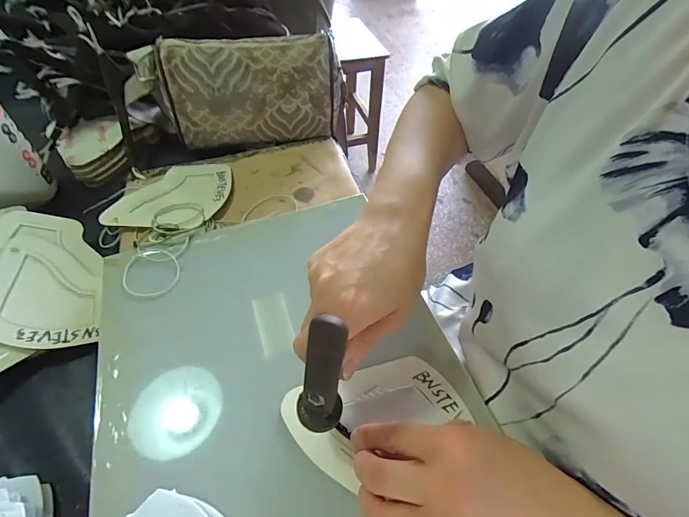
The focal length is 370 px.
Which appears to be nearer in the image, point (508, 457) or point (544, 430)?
point (508, 457)

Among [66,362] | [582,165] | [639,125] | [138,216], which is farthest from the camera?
[138,216]

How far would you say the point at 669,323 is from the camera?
17.6 cm

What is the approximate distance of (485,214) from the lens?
4.950ft

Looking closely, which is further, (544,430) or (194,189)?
(194,189)

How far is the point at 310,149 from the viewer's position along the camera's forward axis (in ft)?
1.72

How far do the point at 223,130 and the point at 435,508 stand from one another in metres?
0.49

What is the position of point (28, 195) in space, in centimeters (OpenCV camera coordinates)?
(-39.4, -7.8, 45.7)

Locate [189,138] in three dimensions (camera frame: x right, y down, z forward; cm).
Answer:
(-21.8, -17.0, 51.8)

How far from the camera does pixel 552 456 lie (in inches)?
9.93

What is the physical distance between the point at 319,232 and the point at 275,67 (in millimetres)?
242

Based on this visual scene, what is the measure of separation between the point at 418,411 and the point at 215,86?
45.1cm

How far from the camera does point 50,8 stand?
56.4cm

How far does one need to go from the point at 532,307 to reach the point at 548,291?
0.051ft

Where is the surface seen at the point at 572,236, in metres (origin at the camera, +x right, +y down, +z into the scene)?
(0.127, -0.012, 0.204)

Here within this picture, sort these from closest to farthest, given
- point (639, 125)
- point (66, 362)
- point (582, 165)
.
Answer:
1. point (639, 125)
2. point (582, 165)
3. point (66, 362)

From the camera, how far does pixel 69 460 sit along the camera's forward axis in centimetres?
30.2

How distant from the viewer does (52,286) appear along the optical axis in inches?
14.62

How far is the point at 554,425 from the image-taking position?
0.25 meters

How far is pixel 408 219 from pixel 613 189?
0.379 ft

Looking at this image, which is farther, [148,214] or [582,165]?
[148,214]

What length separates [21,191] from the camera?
45.1 centimetres

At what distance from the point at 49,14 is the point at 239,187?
435 millimetres
